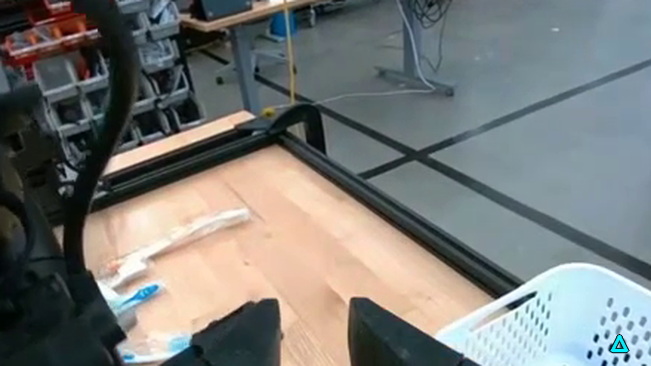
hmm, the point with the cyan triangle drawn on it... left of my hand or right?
Right.
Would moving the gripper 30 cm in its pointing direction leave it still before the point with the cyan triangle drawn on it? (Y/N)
N
